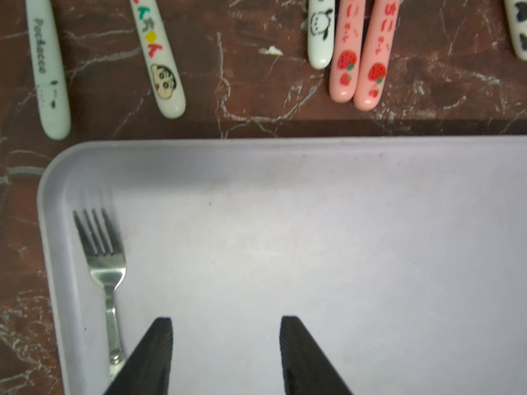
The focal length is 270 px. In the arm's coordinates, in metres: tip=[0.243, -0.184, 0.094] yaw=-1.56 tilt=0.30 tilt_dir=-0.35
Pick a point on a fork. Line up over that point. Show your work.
Fork: at (102, 249)
Spot straight below the gripper: (212, 236)
Error right in the picture ≈ -0.067 m
Error up in the picture ≈ -0.004 m
Picture right, in the arm's axes = (cos(yaw), sin(yaw)) = (cos(-1.56), sin(-1.56)) = (0.011, -1.000)
Picture up, in the arm's axes = (-sin(yaw), cos(yaw)) = (1.000, 0.011)
Move = error right * picture right + error up * picture up = -0.067 * (0.011, -1.000) + (-0.004) * (1.000, 0.011) = (-0.005, 0.067) m
Target = tip + move = (0.243, -0.184) + (-0.005, 0.067) = (0.238, -0.117) m
Distance to move = sqrt((-0.005)^2 + 0.067^2) = 0.067 m
Lined up before the move (within 0.02 m)? 0.067 >= 0.02, so no
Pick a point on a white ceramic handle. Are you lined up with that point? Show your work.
White ceramic handle: at (155, 45)
Spot straight below the gripper: (212, 236)
Error right in the picture ≈ -0.030 m
Error up in the picture ≈ 0.104 m
Picture right, in the arm's axes = (cos(yaw), sin(yaw)) = (cos(-1.56), sin(-1.56)) = (0.011, -1.000)
Picture up, in the arm's axes = (-sin(yaw), cos(yaw)) = (1.000, 0.011)
Move = error right * picture right + error up * picture up = -0.030 * (0.011, -1.000) + 0.104 * (1.000, 0.011) = (0.104, 0.031) m
Target = tip + move = (0.243, -0.184) + (0.104, 0.031) = (0.347, -0.153) m
Distance to move = sqrt(0.104^2 + 0.031^2) = 0.109 m
Lined up (within 0.02 m)? 0.109 >= 0.02, so no
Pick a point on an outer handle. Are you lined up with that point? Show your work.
Outer handle: at (44, 39)
Spot straight below the gripper: (212, 236)
Error right in the picture ≈ -0.085 m
Error up in the picture ≈ 0.106 m
Picture right, in the arm's axes = (cos(yaw), sin(yaw)) = (cos(-1.56), sin(-1.56)) = (0.011, -1.000)
Picture up, in the arm's axes = (-sin(yaw), cos(yaw)) = (1.000, 0.011)
Move = error right * picture right + error up * picture up = -0.085 * (0.011, -1.000) + 0.106 * (1.000, 0.011) = (0.105, 0.086) m
Target = tip + move = (0.243, -0.184) + (0.105, 0.086) = (0.348, -0.098) m
Distance to move = sqrt(0.105^2 + 0.086^2) = 0.136 m
Lined up (within 0.02 m)? 0.136 >= 0.02, so no
